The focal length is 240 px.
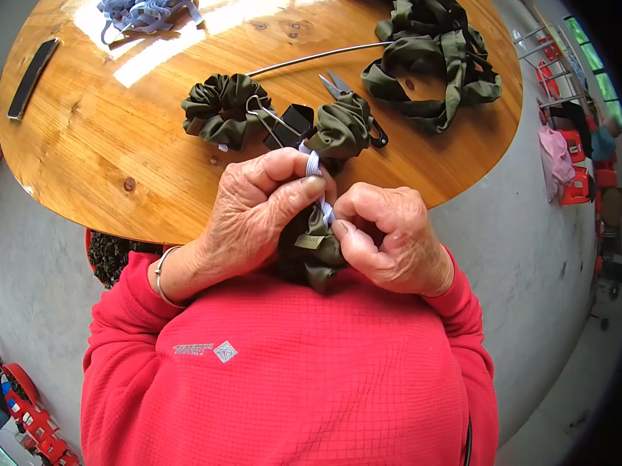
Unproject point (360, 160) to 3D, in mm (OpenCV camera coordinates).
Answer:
(53, -76, 242)

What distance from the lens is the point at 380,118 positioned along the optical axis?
0.240m

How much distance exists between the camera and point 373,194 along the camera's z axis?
0.150 m

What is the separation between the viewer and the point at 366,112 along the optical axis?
172 mm

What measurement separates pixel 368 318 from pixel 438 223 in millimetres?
1068

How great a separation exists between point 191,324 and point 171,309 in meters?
0.035

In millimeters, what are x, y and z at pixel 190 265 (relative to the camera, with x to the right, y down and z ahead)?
(-92, 25, 165)

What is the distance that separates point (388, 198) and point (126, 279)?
241mm

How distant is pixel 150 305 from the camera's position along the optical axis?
0.177m

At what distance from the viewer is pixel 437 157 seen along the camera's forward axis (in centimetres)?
25.6

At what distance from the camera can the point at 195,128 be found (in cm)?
18.0

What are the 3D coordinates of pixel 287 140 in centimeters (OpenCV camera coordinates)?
(-1.9, -8.5, 20.7)

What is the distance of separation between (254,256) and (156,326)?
0.454 feet

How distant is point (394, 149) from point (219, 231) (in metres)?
0.206

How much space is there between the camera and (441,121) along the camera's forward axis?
237mm

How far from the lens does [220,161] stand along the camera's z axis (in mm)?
218

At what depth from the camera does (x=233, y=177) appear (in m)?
0.147

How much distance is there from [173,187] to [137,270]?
92mm
